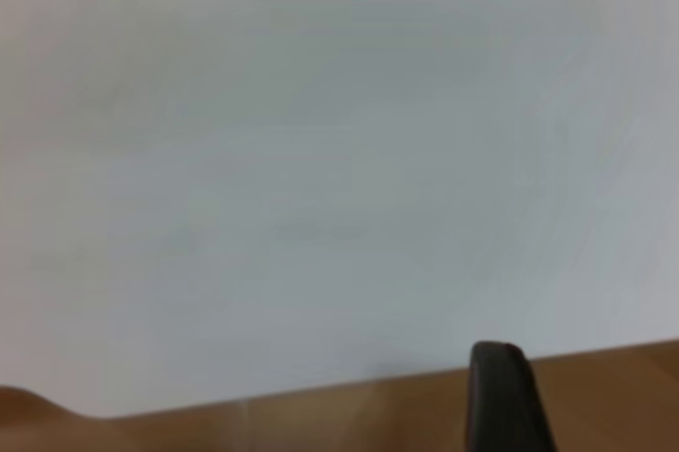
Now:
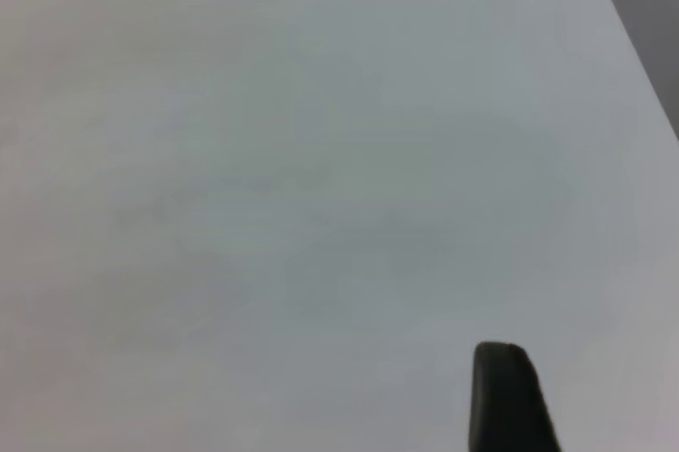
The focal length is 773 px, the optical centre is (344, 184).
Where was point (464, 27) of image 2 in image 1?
out of view
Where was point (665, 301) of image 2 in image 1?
out of view
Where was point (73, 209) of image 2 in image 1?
out of view
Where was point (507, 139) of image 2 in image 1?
out of view
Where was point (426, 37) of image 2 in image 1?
out of view
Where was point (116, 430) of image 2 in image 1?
[100, 236]
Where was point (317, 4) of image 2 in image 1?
out of view
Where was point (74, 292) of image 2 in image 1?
[49, 84]
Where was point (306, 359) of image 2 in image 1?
[303, 177]
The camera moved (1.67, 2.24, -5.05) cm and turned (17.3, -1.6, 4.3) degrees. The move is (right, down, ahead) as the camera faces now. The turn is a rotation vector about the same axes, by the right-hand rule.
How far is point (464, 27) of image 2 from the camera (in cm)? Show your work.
In image 1: out of view, so can't triangulate
Estimated depth ≈ 60.9 cm
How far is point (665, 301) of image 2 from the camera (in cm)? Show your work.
In image 1: out of view, so can't triangulate
Estimated depth ≈ 49.8 cm
